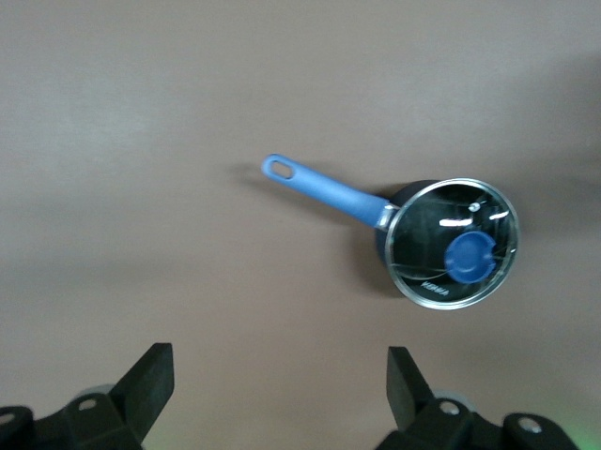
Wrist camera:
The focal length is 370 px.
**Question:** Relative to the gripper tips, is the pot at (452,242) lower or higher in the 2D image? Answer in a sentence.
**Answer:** In the 2D image, the pot at (452,242) appears higher than the gripper tips.

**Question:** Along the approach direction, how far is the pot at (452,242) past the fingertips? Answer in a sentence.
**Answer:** The pot at (452,242) is 25.3 centimetres ahead.

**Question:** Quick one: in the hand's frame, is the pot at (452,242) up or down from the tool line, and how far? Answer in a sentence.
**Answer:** The pot at (452,242) is 2.5 centimetres up.

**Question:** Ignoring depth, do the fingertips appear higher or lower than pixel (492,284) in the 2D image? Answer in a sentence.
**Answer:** The fingertips are lower in the 2D image.

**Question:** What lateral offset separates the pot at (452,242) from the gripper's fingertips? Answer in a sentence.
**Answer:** It's 17.9 centimetres right.

